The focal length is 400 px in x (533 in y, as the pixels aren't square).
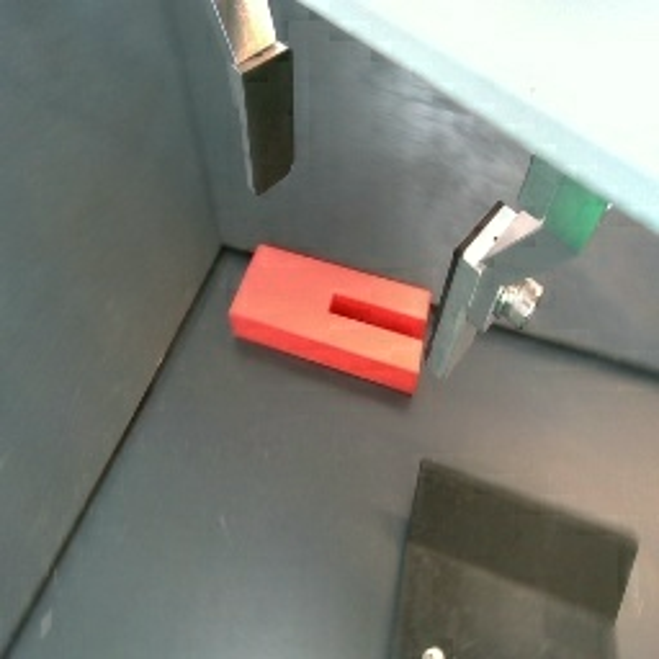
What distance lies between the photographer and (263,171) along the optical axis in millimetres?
170

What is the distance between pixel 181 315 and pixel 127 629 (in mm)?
174

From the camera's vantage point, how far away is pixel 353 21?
77mm

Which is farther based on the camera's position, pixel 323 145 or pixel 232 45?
pixel 323 145

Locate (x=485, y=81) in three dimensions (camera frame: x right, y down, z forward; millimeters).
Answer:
(27, -32, 67)

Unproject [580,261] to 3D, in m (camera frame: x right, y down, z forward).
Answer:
(0.200, -0.041, 0.309)

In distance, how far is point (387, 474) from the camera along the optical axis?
278 mm

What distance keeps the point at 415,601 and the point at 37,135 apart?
337 mm

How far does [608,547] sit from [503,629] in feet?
0.222

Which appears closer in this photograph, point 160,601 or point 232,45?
point 232,45

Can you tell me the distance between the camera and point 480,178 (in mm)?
321

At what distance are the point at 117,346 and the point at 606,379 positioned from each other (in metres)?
0.372

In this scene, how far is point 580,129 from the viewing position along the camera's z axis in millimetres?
60

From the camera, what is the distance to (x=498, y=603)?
232 mm

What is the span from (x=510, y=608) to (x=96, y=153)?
364 millimetres

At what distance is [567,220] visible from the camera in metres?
0.090

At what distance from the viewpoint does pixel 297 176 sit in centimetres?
35.5

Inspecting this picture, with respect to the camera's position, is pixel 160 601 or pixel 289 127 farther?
pixel 160 601

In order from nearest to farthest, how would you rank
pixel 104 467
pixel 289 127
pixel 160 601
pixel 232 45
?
pixel 232 45
pixel 289 127
pixel 160 601
pixel 104 467

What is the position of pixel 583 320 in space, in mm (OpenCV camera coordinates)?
(204, -7, 312)

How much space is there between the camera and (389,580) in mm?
246

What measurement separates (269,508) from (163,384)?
0.115 metres

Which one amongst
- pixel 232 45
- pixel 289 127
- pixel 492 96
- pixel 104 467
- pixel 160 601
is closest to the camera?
pixel 492 96
